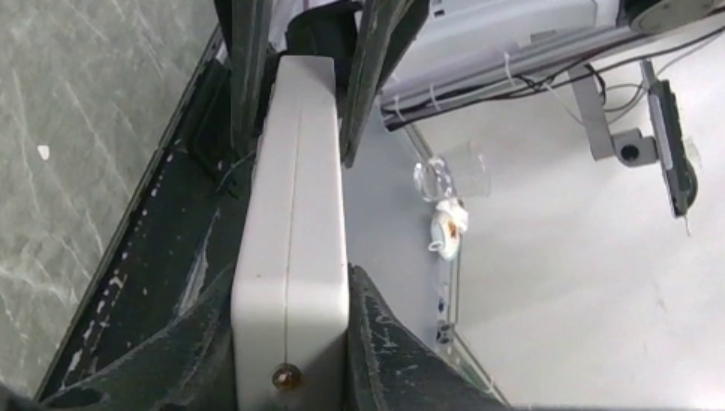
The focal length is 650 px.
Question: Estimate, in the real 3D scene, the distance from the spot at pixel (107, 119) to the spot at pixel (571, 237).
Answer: 1.13 metres

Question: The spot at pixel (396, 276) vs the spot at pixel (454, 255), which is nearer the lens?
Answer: The spot at pixel (396, 276)

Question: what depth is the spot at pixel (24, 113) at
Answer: 0.40 metres

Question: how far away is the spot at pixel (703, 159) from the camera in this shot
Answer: 1.21 metres

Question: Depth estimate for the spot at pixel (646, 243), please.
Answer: 1.39 metres

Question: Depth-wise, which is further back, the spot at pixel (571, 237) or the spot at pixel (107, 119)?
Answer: The spot at pixel (571, 237)

